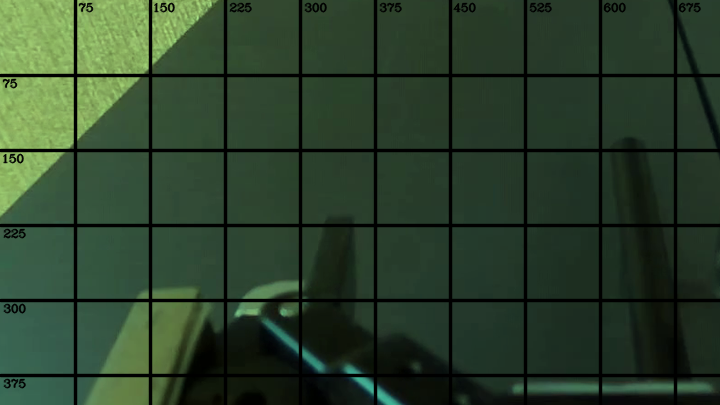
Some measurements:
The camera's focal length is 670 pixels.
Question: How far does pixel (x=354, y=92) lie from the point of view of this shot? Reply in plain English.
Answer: Pixel (x=354, y=92) sits about 37.8 centimetres away.

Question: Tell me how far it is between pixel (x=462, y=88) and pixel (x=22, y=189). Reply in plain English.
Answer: The distance is about 113.4 centimetres.

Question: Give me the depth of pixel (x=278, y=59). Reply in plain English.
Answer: Maybe 43.5 centimetres.

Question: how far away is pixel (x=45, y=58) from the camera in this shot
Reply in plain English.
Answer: Estimated at 107.0 centimetres.

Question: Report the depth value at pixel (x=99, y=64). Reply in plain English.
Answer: Its depth is about 105.2 centimetres.

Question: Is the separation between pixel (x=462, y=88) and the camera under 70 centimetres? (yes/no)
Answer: Yes

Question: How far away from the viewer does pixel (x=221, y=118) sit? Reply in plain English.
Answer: Looks like 38.3 centimetres.

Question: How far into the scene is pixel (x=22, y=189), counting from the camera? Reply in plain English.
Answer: Around 127.7 centimetres.

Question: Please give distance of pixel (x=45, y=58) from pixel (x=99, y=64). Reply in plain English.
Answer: About 9.0 centimetres apart.

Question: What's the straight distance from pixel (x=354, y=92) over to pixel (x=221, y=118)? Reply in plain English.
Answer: Just about 7.6 centimetres.

